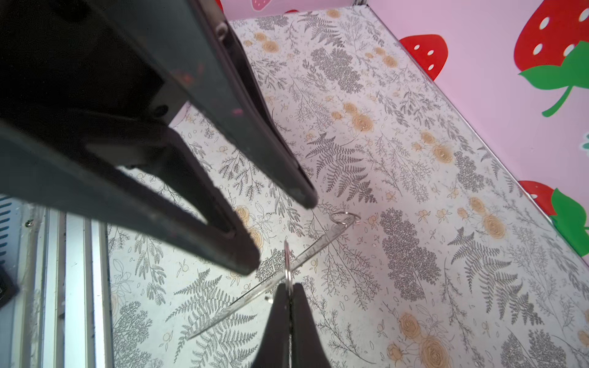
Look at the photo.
### The spot at pixel (425,343) — depth?
~28.2 centimeters

### Seen from the camera, which is farther off, the spot at pixel (528,223) or the spot at pixel (415,58)?
the spot at pixel (415,58)

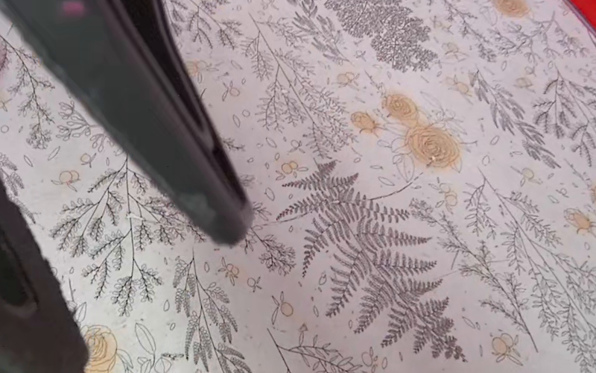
### The spot at pixel (394,52) — depth?
~49.2 centimeters

### Seen from the camera, which is farther off, the spot at pixel (490,342) or the spot at pixel (349,62)?
the spot at pixel (349,62)

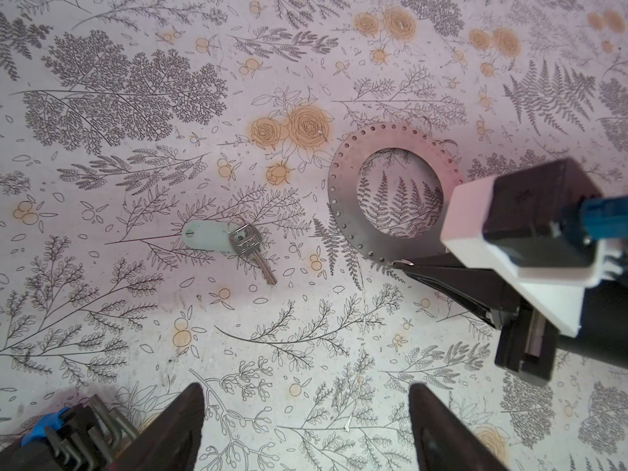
### The spot at pixel (103,336) — depth?
~18.2 centimeters

### Seen from the camera, which is farther off, the spot at pixel (458,115) or the spot at pixel (416,373)?
the spot at pixel (458,115)

